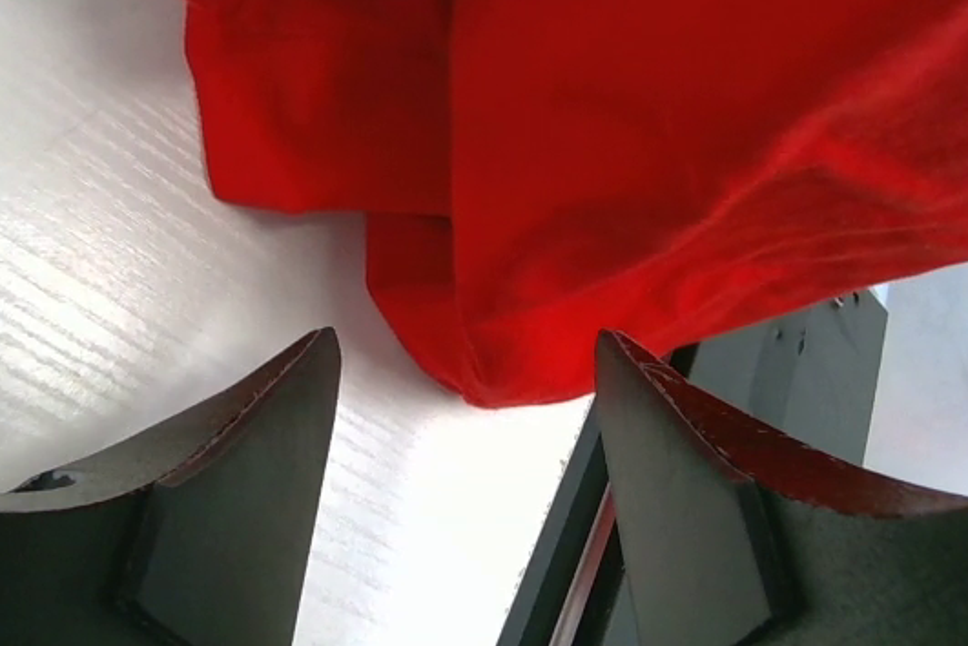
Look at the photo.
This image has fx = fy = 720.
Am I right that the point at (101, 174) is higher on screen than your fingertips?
Yes.
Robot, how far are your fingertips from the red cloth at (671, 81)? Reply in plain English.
The separation between the fingertips and the red cloth at (671, 81) measures 6.7 centimeters.
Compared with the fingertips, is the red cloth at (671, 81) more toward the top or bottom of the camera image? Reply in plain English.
The red cloth at (671, 81) is closer to the top edge than the fingertips.
